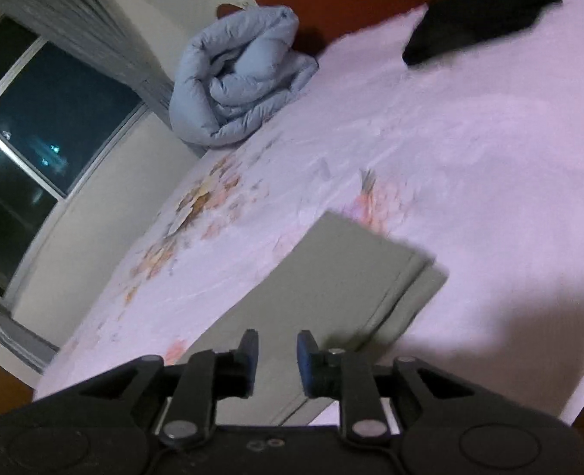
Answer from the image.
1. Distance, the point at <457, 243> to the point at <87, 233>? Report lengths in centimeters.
Roughly 183.4 centimeters.
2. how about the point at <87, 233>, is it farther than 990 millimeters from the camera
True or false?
True.
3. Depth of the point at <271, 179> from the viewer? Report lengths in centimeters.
Roughly 52.1 centimeters.
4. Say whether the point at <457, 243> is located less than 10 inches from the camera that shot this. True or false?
True.
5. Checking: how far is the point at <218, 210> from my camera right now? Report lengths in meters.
Roughly 0.616 meters.
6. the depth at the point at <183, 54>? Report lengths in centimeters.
Roughly 74.3 centimeters.
